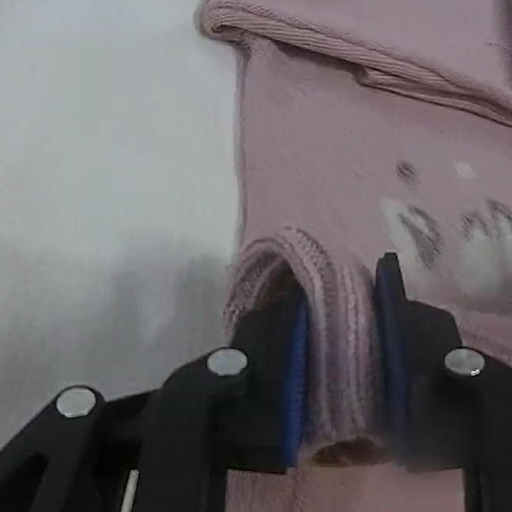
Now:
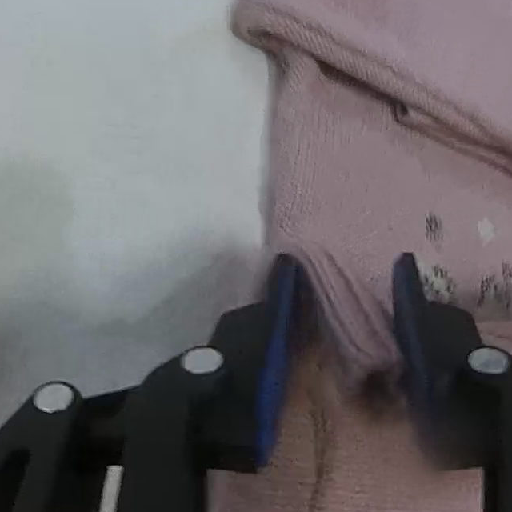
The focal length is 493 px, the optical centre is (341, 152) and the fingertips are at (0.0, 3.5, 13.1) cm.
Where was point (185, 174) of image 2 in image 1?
[170, 153]
